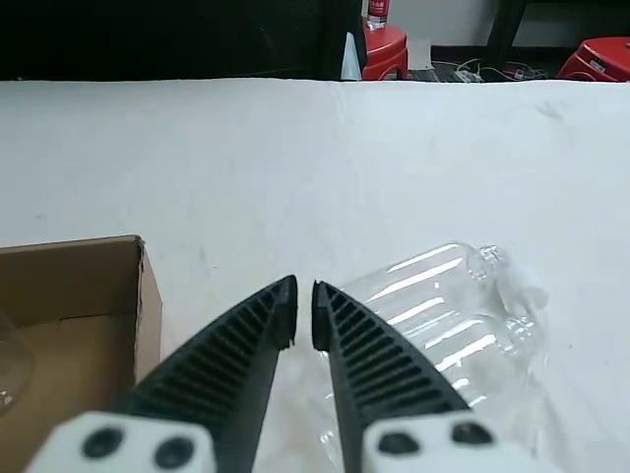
Please compute the straight-line distance between pixel (x=485, y=119) and pixel (x=184, y=183). (Unit: m)
Roughly 0.270 metres.

If I'm looking through this camera, how far away is pixel (x=184, y=183)? (Unit: m)
Roughly 0.321 metres.

Pixel (x=493, y=147) is how far from the camera? (Unit: m)
Roughly 0.370 metres.

